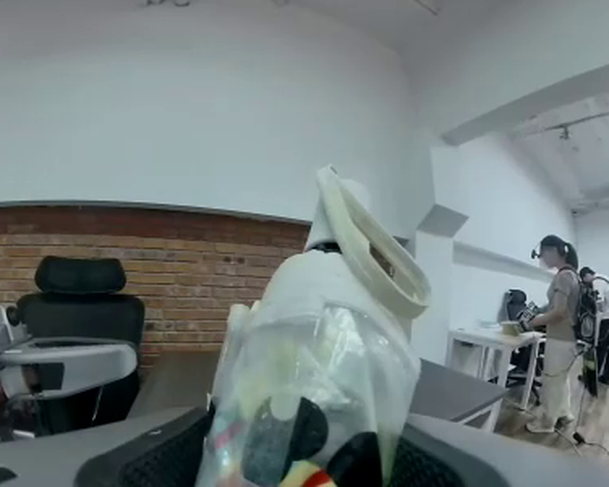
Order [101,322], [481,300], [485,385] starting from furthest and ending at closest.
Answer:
[481,300] > [101,322] > [485,385]

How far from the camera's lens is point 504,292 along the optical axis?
2450 mm

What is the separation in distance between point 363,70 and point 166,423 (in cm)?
217.1

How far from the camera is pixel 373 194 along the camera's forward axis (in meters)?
1.534

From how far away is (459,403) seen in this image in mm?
600

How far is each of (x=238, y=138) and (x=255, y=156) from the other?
126 mm

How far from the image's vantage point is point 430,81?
165.5 cm

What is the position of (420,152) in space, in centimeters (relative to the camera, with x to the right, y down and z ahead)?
(78.4, -63.9, 159.7)

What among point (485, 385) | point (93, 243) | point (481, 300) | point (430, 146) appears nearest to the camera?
point (485, 385)

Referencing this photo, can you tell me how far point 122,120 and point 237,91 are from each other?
0.614m

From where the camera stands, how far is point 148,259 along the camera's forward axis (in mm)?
1096

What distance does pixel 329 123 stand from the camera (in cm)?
147.1

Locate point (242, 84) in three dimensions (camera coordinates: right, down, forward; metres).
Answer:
(-0.336, -0.904, 1.279)

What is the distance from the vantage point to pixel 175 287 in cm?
113.0

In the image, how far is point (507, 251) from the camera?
2251mm

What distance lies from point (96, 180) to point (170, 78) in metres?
0.662

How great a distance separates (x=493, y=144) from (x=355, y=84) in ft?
6.446

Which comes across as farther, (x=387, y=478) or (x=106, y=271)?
(x=106, y=271)

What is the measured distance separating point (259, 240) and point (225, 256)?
0.681 feet

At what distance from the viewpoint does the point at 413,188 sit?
5.262 ft

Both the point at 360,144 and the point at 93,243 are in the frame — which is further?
the point at 360,144

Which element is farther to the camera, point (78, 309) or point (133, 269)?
point (133, 269)

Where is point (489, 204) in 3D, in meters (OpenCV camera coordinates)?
(1.850, -0.455, 2.174)
